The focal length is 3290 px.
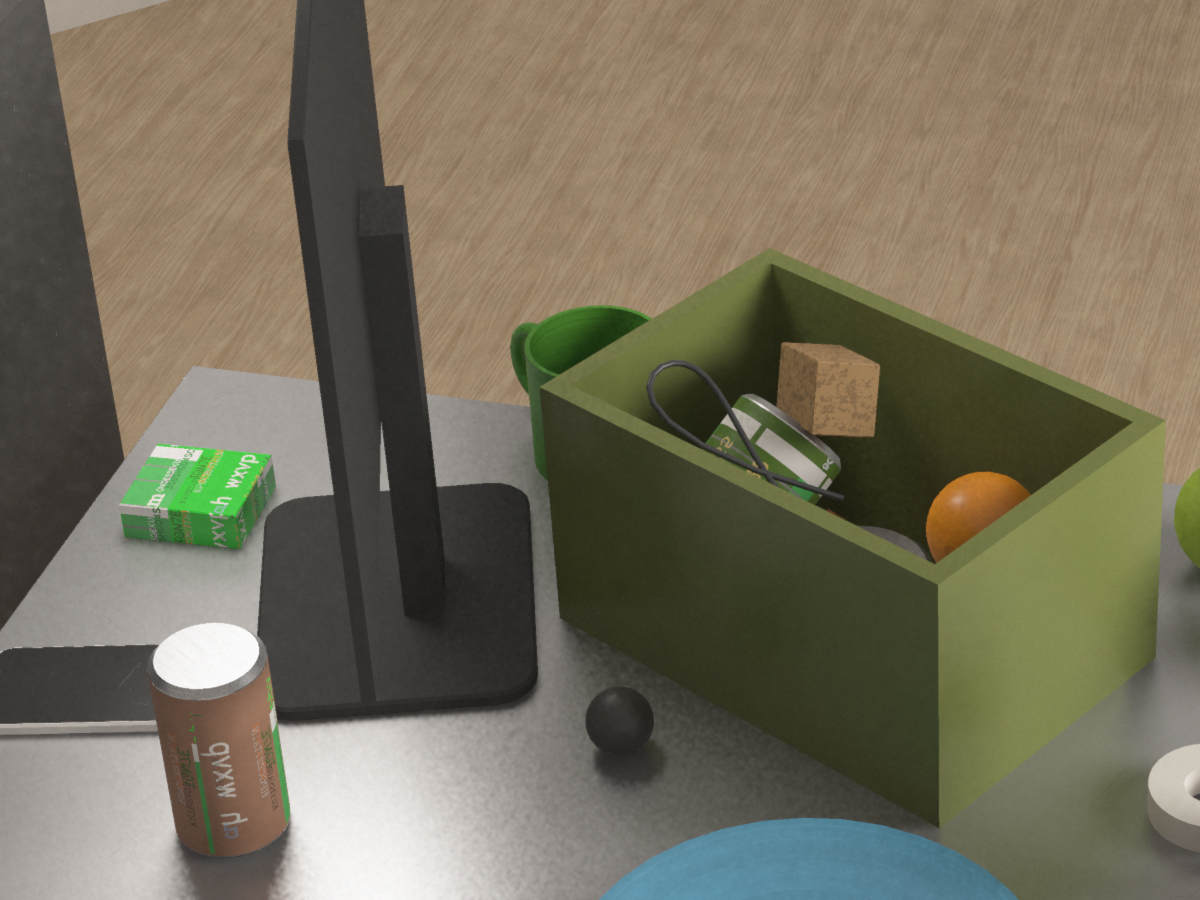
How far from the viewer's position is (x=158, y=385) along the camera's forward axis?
13.077ft

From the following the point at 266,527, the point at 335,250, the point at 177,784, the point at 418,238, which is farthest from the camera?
the point at 418,238

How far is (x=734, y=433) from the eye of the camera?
1.94 meters

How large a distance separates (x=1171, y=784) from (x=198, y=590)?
0.62 metres

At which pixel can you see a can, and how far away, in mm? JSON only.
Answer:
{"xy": [219, 739], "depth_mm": 1799}

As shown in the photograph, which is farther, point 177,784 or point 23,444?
point 23,444

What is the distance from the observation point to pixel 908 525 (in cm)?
203.7

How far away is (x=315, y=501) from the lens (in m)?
2.12

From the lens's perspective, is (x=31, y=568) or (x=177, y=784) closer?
(x=177, y=784)

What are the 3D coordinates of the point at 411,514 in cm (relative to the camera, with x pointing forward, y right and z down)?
(196.8, -11.3, 3.9)

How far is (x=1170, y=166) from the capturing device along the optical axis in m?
4.27

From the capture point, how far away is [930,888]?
177.7 centimetres

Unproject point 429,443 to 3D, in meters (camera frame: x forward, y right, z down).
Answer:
(1.975, -0.102, -0.004)

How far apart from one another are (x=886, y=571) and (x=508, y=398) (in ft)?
7.12

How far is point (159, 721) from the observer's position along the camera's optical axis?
5.944 feet

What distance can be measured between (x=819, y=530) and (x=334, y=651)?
350 mm

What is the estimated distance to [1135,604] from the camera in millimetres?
1906

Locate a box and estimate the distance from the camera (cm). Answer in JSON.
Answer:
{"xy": [828, 389], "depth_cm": 190.5}

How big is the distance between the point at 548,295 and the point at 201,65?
32.89 inches
